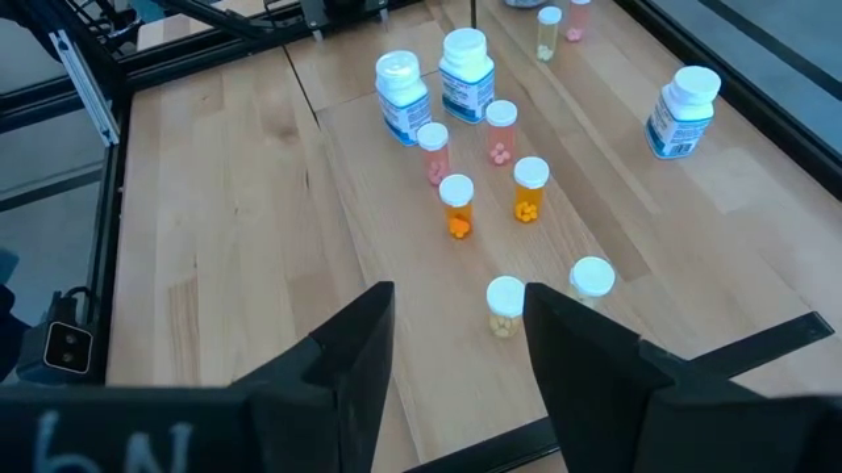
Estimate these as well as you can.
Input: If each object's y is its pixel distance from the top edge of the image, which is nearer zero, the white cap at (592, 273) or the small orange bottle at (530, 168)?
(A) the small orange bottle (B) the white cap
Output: (A) the small orange bottle
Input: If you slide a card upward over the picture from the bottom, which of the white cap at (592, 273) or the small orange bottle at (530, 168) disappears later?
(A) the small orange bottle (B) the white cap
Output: (A) the small orange bottle
